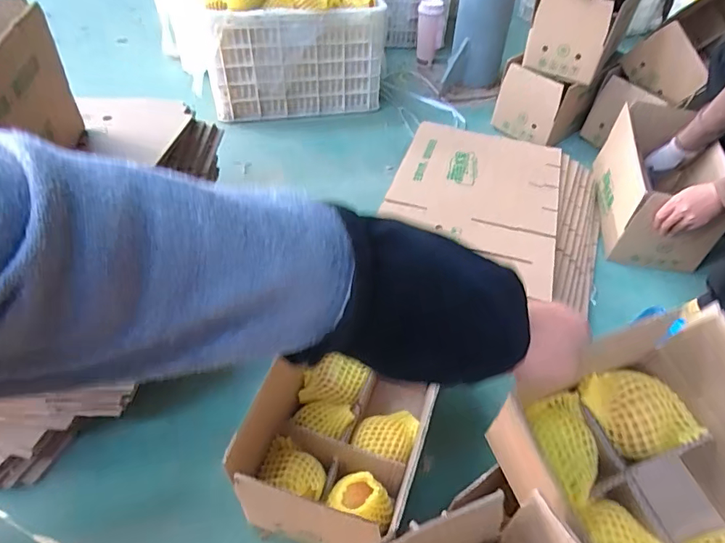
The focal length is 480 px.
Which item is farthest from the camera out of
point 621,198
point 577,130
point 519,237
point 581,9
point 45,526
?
point 577,130

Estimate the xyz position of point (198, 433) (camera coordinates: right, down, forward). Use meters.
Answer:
(-0.248, 0.247, 0.733)

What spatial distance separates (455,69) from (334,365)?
119.4 centimetres

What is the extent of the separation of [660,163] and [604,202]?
0.152 m

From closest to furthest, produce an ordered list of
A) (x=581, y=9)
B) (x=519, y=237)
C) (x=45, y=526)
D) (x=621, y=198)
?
1. (x=45, y=526)
2. (x=519, y=237)
3. (x=621, y=198)
4. (x=581, y=9)

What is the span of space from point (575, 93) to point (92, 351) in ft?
4.495

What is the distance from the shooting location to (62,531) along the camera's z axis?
0.647 m

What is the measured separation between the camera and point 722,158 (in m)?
1.044

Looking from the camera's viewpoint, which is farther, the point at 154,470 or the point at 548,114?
the point at 548,114

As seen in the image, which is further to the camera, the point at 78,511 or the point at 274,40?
the point at 274,40

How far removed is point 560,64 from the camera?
126.5 cm

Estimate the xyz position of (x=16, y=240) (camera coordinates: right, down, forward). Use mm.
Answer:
(-120, -11, 174)

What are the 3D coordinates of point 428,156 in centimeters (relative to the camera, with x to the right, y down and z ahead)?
(16.3, -27.9, 116.4)

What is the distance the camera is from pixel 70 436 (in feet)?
2.326

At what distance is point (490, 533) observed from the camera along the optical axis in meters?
0.382

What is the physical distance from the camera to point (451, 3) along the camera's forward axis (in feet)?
5.901

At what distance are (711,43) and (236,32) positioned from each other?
4.307ft

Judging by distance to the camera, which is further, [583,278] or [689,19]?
[689,19]

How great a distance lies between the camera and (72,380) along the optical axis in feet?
0.729

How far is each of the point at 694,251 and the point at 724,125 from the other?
0.304 m

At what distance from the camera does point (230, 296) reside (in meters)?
0.228

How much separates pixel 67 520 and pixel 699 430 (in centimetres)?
77.4

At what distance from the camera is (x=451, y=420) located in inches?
29.79
